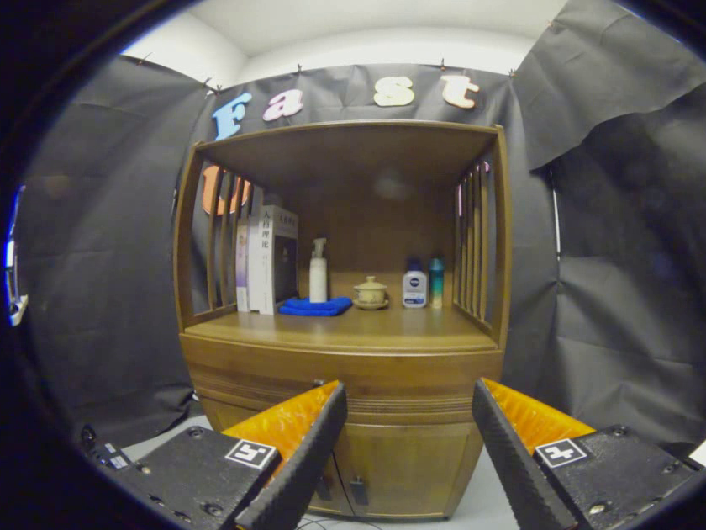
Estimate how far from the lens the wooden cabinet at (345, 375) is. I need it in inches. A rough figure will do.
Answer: I'd estimate 14 inches.
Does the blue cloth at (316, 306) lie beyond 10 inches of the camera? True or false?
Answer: true
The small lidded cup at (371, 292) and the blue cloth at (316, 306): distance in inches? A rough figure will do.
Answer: They're about 5 inches apart.
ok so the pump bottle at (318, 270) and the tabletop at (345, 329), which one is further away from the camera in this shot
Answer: The pump bottle, it's more distant.
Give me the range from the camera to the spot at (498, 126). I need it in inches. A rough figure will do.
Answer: I'd estimate 13 inches.
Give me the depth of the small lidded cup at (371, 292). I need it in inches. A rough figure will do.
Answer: About 25 inches.
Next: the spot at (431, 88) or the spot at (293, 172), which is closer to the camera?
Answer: Pretty sure it's the spot at (293, 172).
